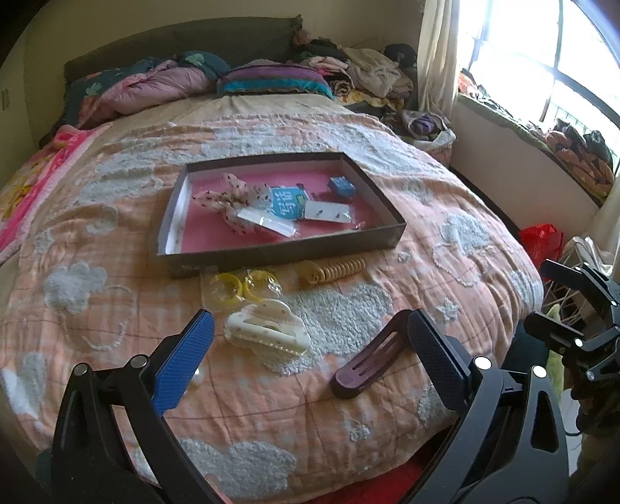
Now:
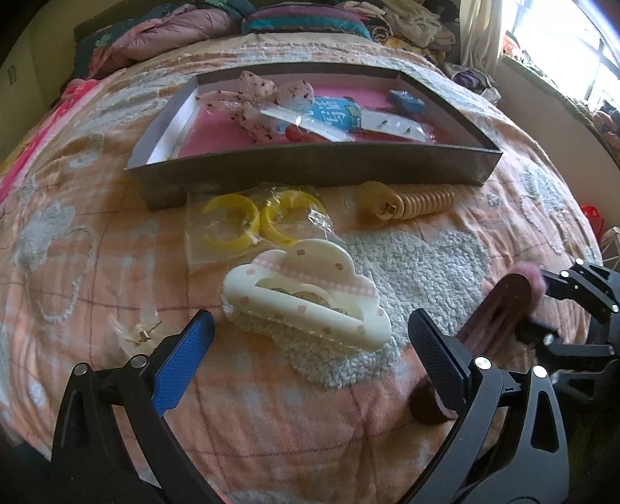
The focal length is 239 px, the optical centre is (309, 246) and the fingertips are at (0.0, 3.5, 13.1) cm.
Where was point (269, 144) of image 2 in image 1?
[243, 241]
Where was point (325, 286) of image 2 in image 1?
[277, 321]
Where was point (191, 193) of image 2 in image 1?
[202, 272]
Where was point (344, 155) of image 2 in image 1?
[289, 246]
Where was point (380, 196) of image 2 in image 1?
[310, 270]
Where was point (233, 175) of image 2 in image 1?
[225, 261]
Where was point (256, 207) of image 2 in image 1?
[240, 282]
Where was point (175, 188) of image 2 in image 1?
[190, 268]
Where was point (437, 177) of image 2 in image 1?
[355, 249]
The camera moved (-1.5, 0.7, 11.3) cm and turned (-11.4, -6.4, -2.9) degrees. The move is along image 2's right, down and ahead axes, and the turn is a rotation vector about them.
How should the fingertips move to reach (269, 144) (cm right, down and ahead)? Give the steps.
In image 1: (243, 241)
Lens distortion: too large to triangulate
Depth by eye ≈ 17.1 cm
Right of the camera ≈ -3.1 cm
Down from the camera ≈ -8.0 cm
Offset = (right, down, depth) - fingertips = (-3.1, -8.0, 17.1) - (0.0, 3.5, 13.1) = (-3.1, -11.5, 4.0) cm
Would closing now pinch that exact spot? no
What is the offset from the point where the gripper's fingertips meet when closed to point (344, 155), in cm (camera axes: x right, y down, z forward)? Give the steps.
In image 1: (289, 246)
Lens distortion: too large to triangulate
Depth by eye ≈ 13.7 cm
Right of the camera ≈ 2.1 cm
Down from the camera ≈ -5.6 cm
Offset = (right, down, depth) - fingertips = (2.1, -5.6, 13.7) - (0.0, 3.5, 13.1) = (2.1, -9.1, 0.6) cm
Would closing now pinch that exact spot? no
